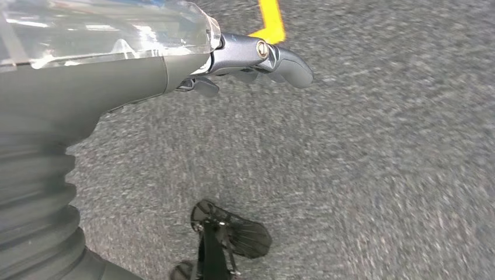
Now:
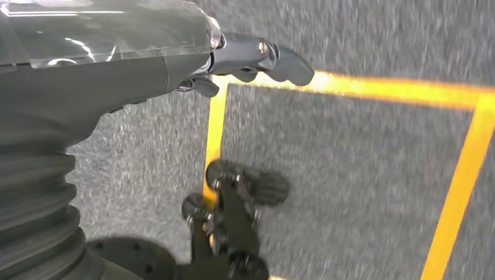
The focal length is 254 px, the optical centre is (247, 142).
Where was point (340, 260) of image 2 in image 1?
out of view
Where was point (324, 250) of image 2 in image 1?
out of view
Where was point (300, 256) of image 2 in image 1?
out of view
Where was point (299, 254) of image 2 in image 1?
out of view
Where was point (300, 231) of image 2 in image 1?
out of view
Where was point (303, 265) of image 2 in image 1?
out of view
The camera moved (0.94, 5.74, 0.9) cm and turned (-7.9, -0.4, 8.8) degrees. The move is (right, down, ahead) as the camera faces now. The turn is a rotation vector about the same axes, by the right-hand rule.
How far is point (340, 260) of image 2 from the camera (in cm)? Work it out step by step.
Same point in image 1: out of view, so can't triangulate
Depth ≈ 40.6 cm
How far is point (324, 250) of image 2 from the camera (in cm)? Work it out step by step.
Same point in image 1: out of view, so can't triangulate
Depth ≈ 41.0 cm
